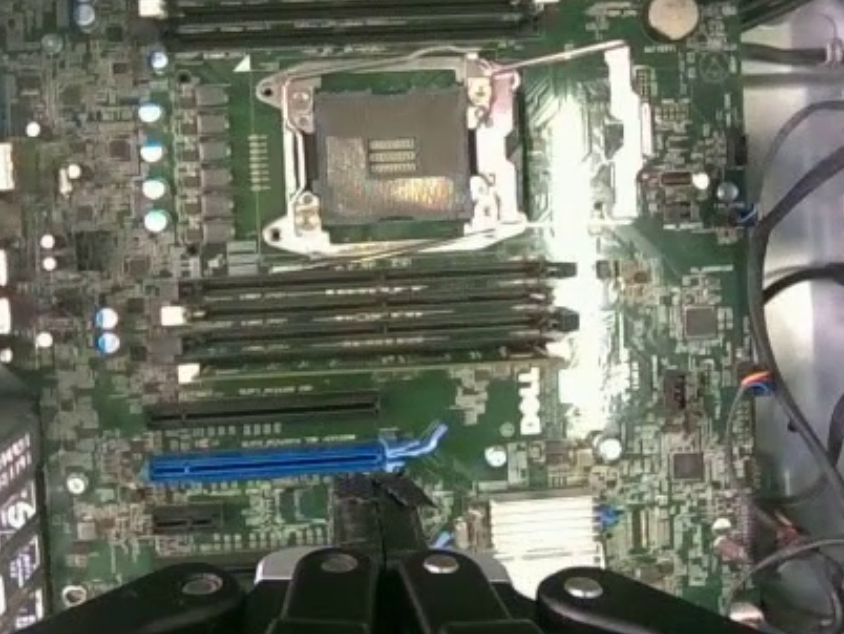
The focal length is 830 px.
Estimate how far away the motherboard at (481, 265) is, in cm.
32.5
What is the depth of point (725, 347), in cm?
33.2
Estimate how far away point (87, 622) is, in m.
0.091
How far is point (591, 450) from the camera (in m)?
0.330
